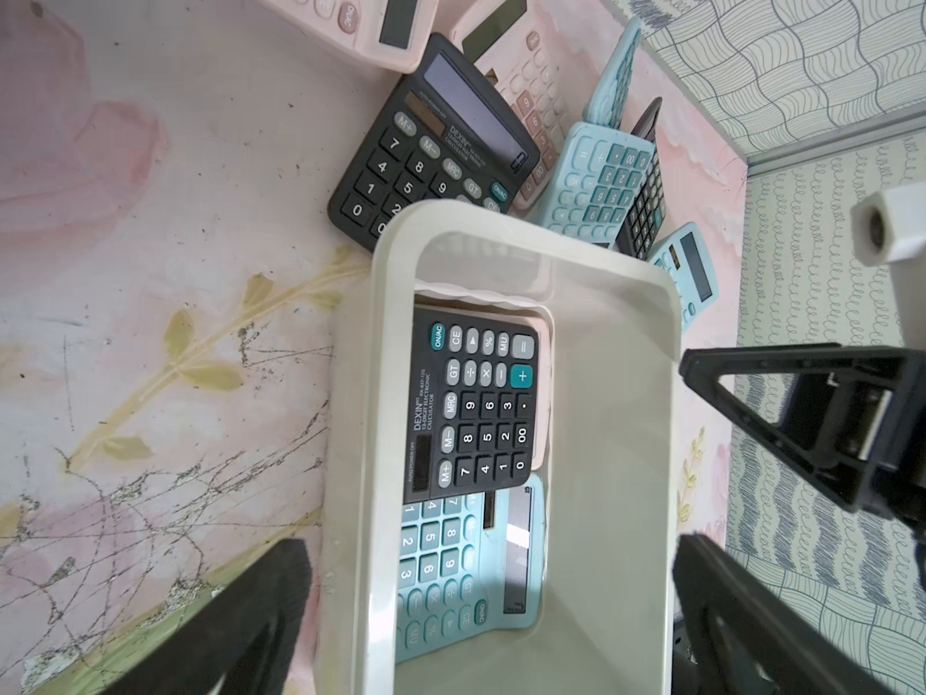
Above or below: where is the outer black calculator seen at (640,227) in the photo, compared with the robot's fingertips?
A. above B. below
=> A
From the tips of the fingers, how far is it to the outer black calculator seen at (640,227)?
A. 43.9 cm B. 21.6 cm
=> A
